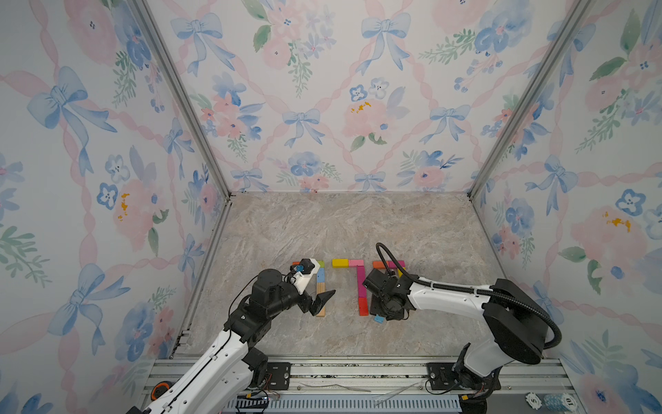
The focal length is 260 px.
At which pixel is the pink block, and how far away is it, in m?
(352, 263), 0.994 m
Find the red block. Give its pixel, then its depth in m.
(362, 302), 0.896 m
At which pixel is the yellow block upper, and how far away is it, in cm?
(336, 263), 99.4 cm
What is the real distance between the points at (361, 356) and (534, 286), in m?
0.64
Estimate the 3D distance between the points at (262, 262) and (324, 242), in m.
0.26
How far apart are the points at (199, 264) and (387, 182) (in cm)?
90.0
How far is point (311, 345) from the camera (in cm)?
81.7
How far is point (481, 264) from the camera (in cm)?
100.9
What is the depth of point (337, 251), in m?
1.04
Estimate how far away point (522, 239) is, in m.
0.95
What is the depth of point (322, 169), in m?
1.18
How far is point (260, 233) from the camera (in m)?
1.10
